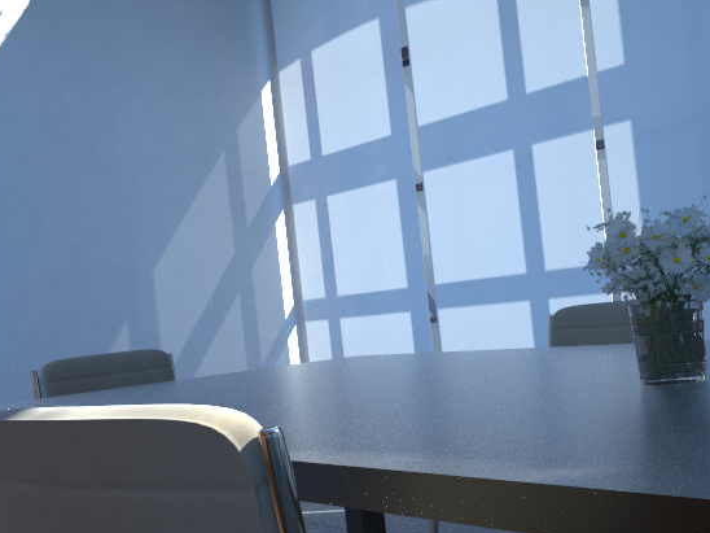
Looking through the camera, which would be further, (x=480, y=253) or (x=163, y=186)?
(x=163, y=186)

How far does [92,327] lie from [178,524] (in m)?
5.71

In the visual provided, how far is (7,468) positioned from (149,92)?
5945 mm

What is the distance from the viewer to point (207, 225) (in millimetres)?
7151

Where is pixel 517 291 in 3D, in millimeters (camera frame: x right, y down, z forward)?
(811, 126, 5892)

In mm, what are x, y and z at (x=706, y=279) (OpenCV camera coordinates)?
(585, 23, 1994)

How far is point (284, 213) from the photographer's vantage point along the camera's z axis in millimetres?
7505

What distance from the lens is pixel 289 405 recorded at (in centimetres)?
233

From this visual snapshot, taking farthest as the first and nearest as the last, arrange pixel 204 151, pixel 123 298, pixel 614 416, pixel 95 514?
pixel 204 151
pixel 123 298
pixel 614 416
pixel 95 514

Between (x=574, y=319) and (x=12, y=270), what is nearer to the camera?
(x=574, y=319)

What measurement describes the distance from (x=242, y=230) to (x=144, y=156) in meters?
0.81

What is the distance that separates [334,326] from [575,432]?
5.69m

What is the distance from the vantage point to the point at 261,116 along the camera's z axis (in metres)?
7.47

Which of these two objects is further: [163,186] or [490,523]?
[163,186]

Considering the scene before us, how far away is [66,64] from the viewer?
6.68m

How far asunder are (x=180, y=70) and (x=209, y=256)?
1167 millimetres

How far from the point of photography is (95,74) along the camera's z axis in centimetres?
678

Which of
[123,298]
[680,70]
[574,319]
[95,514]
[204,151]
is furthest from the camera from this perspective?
[204,151]

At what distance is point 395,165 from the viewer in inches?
259

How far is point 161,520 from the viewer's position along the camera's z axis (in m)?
1.08

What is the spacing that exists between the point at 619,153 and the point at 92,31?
3238 mm

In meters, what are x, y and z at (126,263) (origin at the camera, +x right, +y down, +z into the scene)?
(-1.37, -0.02, 6.79)

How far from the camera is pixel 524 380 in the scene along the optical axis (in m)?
2.37
